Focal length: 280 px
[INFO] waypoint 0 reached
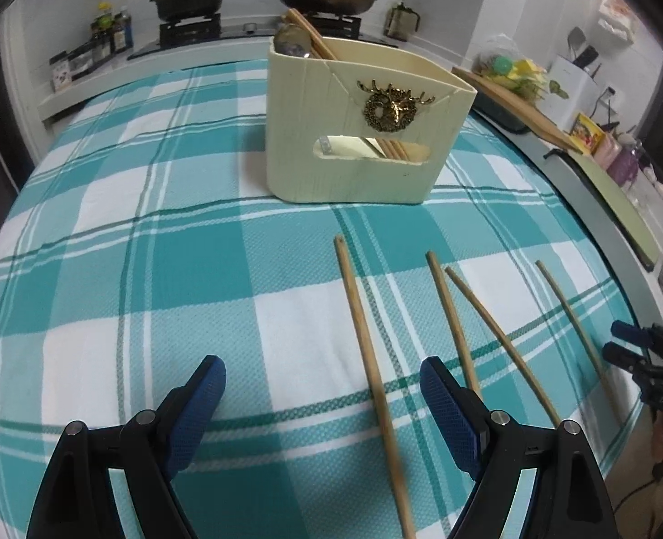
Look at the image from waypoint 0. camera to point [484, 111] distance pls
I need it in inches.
18.0 in
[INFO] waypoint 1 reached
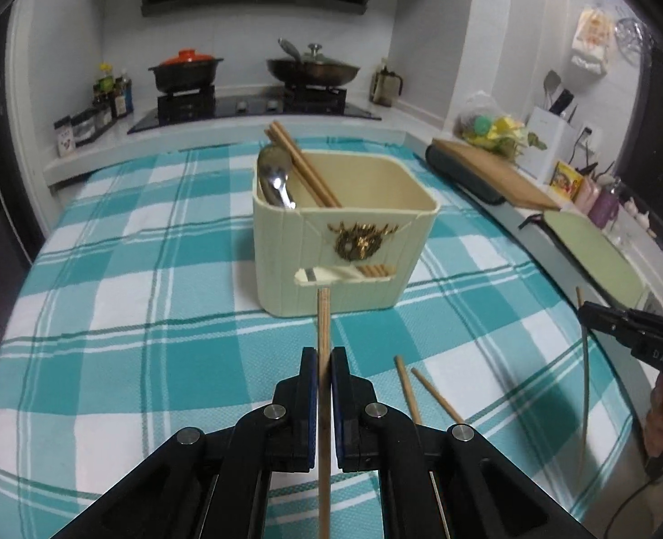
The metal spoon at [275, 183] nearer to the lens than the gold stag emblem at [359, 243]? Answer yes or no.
no
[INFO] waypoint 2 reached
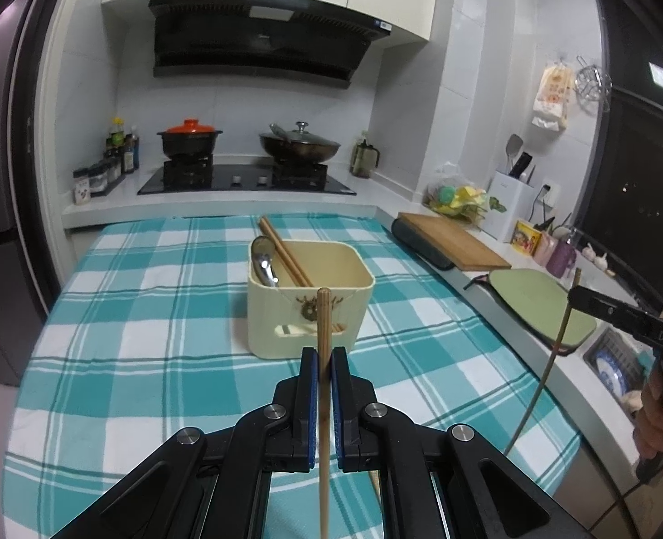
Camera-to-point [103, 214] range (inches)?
22.9 in
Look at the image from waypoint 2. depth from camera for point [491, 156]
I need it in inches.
35.0 in
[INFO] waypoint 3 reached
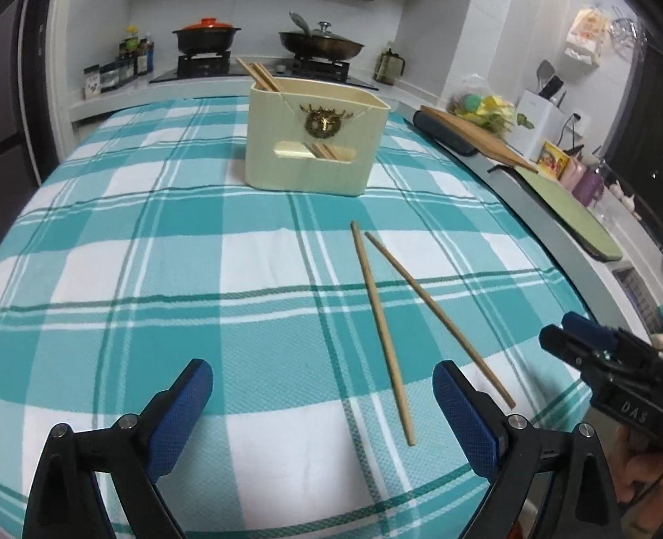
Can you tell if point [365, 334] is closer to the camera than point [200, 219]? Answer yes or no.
yes
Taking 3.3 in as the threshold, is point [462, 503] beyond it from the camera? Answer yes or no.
yes
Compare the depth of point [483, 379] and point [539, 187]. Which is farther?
point [539, 187]
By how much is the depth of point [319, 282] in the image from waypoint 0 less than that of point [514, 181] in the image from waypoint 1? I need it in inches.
13.1 in
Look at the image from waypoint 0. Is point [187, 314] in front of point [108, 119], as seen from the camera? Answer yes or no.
yes
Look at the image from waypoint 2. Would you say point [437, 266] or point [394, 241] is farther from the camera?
point [394, 241]
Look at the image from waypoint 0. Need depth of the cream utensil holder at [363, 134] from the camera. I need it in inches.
7.2 in
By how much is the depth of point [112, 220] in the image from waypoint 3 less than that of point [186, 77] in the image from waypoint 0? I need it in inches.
7.0 in
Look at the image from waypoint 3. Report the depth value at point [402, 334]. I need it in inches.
8.6 in
